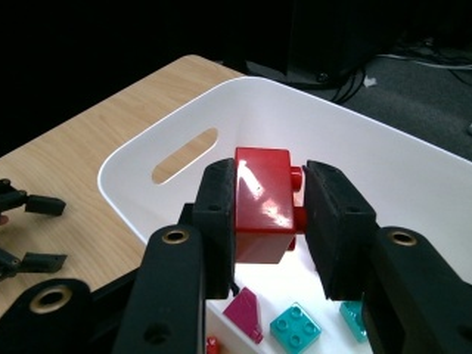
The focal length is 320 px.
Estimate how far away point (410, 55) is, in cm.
182.3
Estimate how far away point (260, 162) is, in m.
0.114
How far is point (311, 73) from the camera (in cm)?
168.5
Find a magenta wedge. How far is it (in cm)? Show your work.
Pixel: (245, 313)
Endpoints: (233, 298), (260, 325)
Size in the image = √((260 − 233)² + (325 − 298)²) = 38 px
Actual size ≈ 3.1 cm
Depth = focal length × actual size / size in the image = 320 × 3.1 / 38 = 26.1 cm
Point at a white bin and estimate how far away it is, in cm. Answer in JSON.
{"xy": [447, 183], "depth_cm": 23.1}
